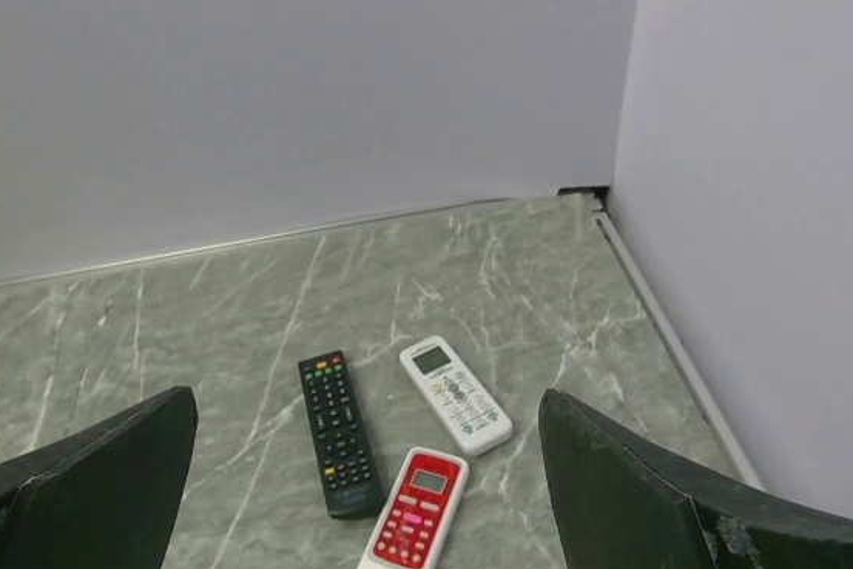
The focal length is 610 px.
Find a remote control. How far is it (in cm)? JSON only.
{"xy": [465, 407], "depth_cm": 53.5}
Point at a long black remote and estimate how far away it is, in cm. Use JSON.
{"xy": [349, 474], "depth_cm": 50.4}
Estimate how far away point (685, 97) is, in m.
0.54
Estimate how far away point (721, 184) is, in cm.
50.8
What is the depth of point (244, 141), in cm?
70.8
